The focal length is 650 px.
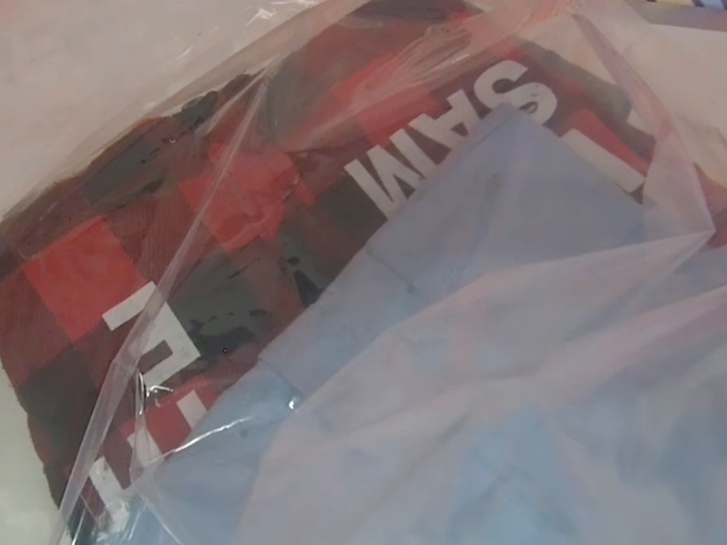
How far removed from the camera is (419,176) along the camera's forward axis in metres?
0.30

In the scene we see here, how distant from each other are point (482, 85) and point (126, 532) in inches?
9.80

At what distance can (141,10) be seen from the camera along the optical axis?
1.323 feet

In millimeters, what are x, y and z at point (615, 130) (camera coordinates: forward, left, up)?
(343, -110, 60)

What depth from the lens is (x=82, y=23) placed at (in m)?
0.39

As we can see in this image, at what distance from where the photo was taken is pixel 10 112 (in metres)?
0.35

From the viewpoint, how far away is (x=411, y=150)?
0.998ft

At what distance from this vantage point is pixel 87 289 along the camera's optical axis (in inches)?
9.64

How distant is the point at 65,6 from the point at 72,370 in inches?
10.60

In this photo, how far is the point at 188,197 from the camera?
0.27 m

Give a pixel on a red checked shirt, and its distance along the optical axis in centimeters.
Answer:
(131, 258), 25.2 centimeters

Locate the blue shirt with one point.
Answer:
(473, 185)

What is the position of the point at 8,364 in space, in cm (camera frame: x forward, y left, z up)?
(23.3, 14.3, -3.4)

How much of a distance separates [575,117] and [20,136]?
0.29 metres

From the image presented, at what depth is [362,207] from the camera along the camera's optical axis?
11.19 inches
